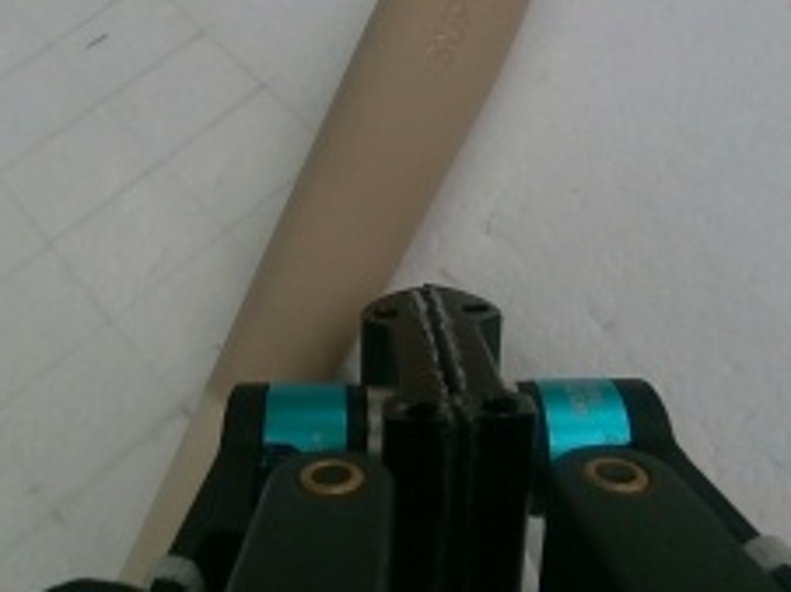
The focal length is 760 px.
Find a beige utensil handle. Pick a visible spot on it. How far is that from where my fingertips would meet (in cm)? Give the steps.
Where the fingertips would meet: pixel (406, 372), depth: about 11.2 cm
Beige utensil handle: pixel (278, 345), depth: about 10.1 cm
Forward = object depth - fingertip depth = 10.1 - 11.2 = -1.1 cm
Right of the fingertips: about -1.8 cm
Down from the fingertips: about -0.4 cm
Distance = sqrt(forward^2 + right^2 + down^2) = sqrt((-1.1)^2 + (-1.8)^2 + (-0.4)^2) = 2.1 cm
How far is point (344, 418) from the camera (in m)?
0.082
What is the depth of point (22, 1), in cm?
15.1
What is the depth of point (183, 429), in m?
0.113
